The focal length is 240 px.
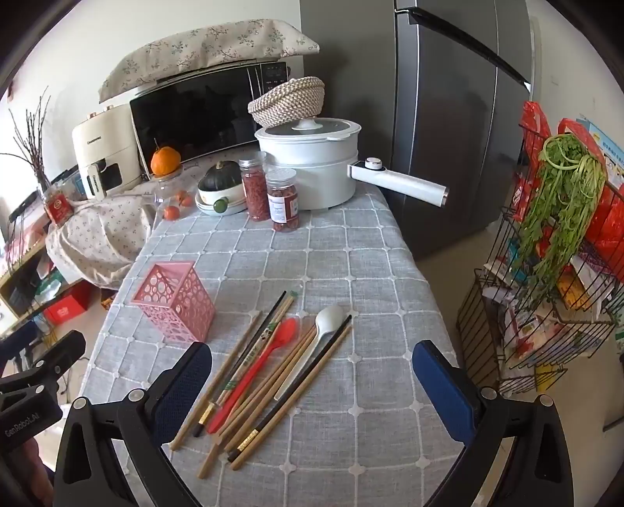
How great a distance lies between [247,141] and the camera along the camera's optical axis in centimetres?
60.6

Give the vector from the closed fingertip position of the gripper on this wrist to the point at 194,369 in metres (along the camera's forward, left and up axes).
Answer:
(-0.045, 0.050, -0.003)

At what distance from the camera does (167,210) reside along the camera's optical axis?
526mm

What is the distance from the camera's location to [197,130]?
1.689 ft

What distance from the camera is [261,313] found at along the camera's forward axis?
1.120 ft

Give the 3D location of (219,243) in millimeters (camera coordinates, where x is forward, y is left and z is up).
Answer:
(465, 193, 64)

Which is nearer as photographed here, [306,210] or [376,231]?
[376,231]

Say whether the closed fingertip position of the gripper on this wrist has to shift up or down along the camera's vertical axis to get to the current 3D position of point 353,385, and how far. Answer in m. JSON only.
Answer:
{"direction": "down", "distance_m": 0.094}

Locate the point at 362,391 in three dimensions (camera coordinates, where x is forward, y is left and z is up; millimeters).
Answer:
(253, -57, -136)

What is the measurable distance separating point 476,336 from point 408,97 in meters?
0.581

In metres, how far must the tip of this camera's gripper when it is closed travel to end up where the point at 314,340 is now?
0.182

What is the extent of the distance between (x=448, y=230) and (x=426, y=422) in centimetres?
76.5

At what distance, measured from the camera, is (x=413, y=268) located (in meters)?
0.388

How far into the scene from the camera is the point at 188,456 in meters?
0.191

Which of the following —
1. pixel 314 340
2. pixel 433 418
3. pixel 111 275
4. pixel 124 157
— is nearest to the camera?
pixel 433 418

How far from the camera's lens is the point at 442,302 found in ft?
2.268

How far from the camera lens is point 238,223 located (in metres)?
0.511

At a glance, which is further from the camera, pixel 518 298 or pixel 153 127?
pixel 153 127

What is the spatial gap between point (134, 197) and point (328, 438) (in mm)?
752

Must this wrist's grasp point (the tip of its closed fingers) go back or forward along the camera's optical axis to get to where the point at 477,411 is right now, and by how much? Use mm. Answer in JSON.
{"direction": "back", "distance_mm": 75}

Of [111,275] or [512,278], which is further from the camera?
[111,275]

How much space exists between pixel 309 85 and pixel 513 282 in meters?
0.550

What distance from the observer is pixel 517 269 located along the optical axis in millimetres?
326

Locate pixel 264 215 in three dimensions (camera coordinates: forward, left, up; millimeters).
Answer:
(505, 107, 129)

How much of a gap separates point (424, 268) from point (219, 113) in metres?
0.825

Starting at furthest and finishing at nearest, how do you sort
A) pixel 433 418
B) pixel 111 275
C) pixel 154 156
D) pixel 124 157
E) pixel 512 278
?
pixel 111 275 → pixel 124 157 → pixel 154 156 → pixel 512 278 → pixel 433 418

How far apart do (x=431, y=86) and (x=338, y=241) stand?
1.432 ft
